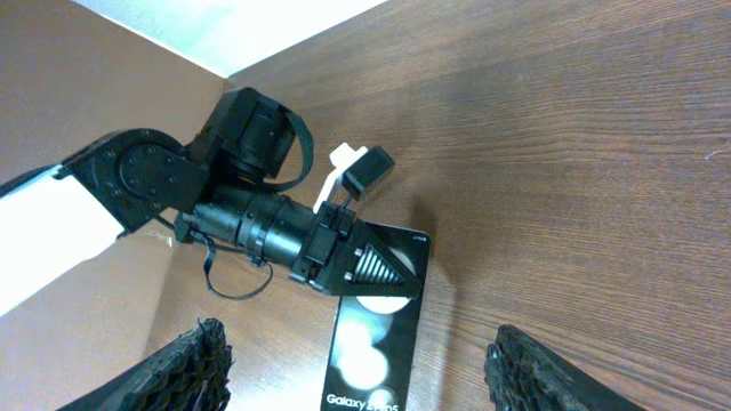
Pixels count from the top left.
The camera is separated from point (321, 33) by 0.635 m.
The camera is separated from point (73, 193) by 0.226 m.
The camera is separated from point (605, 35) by 0.297 m.
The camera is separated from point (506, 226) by 0.312 m.
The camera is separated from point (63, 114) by 0.721 m.
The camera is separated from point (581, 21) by 0.314 m.
